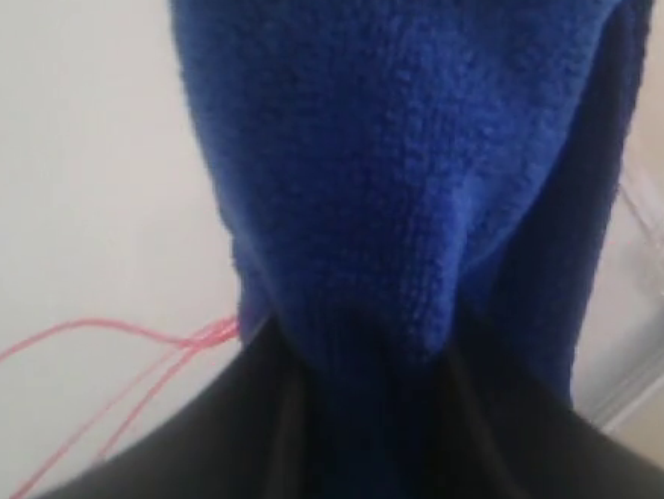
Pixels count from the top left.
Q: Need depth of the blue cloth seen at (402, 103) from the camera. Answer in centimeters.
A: 10 centimeters
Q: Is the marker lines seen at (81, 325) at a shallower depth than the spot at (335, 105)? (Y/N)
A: N
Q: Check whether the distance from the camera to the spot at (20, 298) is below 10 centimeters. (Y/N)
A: N
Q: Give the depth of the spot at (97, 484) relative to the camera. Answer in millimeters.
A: 64 millimeters
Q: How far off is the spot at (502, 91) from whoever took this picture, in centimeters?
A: 10 centimeters
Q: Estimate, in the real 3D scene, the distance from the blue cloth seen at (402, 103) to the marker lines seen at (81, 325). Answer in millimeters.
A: 189 millimeters
